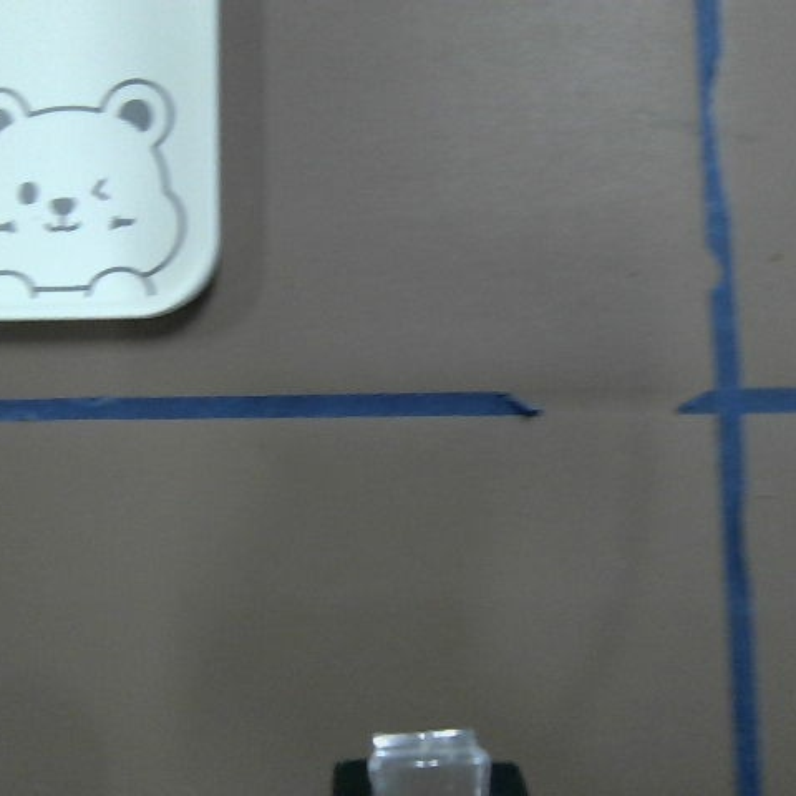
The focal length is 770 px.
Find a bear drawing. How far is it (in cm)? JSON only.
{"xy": [67, 206], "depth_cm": 34.7}
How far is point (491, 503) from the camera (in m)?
0.320
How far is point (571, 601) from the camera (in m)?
0.313
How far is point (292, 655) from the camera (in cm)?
32.5
